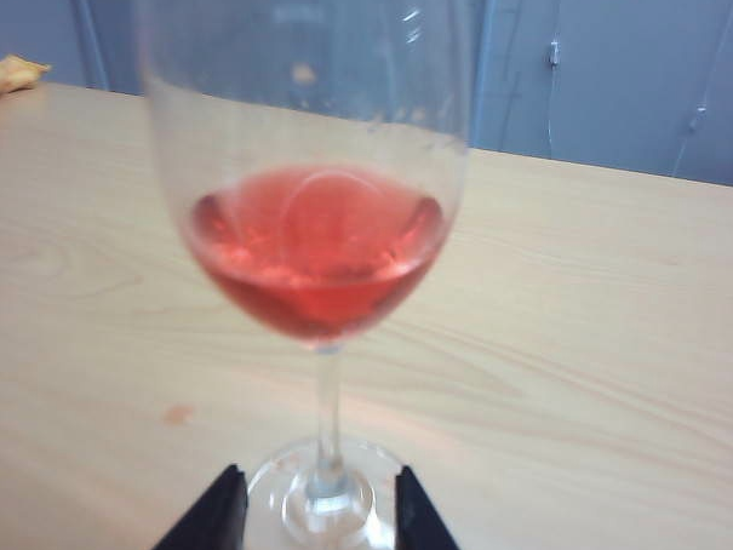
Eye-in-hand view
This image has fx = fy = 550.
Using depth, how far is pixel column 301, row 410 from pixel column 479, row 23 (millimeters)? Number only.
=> 1627
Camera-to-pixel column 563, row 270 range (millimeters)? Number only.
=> 386
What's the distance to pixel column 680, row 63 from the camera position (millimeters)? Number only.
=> 1451
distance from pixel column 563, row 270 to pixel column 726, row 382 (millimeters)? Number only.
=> 124
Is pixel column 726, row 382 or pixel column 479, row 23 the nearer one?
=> pixel column 726, row 382
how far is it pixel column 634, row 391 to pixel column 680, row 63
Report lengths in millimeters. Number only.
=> 1492
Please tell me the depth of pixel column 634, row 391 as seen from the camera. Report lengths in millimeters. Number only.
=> 284
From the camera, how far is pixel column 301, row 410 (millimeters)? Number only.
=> 271
